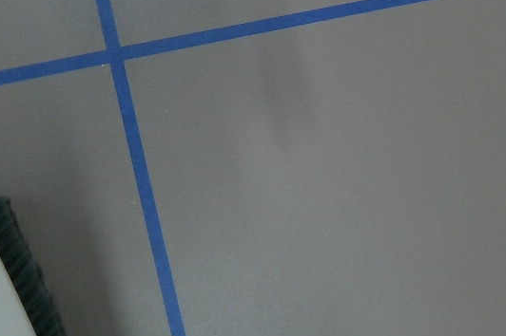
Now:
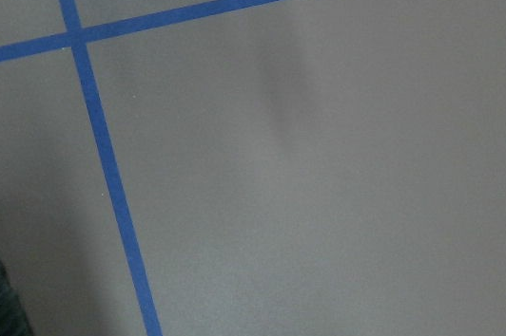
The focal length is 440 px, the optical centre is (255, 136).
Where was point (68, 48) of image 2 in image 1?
[107, 65]
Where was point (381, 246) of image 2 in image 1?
[396, 259]
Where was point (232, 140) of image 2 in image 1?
[257, 154]
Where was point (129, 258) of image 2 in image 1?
[157, 264]
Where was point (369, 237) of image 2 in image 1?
[385, 250]
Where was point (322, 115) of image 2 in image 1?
[342, 132]
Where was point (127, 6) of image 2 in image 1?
[163, 27]
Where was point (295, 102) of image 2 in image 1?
[316, 120]
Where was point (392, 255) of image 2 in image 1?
[406, 268]
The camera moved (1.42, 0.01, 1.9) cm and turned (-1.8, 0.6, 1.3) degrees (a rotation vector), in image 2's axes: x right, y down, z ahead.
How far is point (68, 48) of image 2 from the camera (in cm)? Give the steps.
Same point in image 1: (107, 65)
Lens distortion: small
Corrected for the turn = (107, 65) rotated by (1.8, -0.6, -1.3) degrees = (99, 54)
Shift in x = 99 - 68 = 31 px
Pixels from centre = 99 - 255 = -156 px
Depth = (focal length * move right - pixels from centre * move ahead) / shift = (440 * 1.42 - (-156) * 1.9) / 31 = (624.8 - (-296.4)) / 31 = 921.2 / 31 = 29.7 cm
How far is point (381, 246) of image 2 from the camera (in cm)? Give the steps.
Same point in image 1: (396, 259)
Lens distortion: small
Corrected for the turn = (396, 259) rotated by (1.8, -0.6, -1.3) degrees = (392, 241)
Shift in x = 392 - 381 = 11 px
Pixels from centre = 392 - 255 = 137 px
Depth = (focal length * move right - pixels from centre * move ahead) / shift = (440 * 1.42 - 137 * 1.9) / 11 = (624.8 - 260.3) / 11 = 364.5 / 11 = 33.1 cm
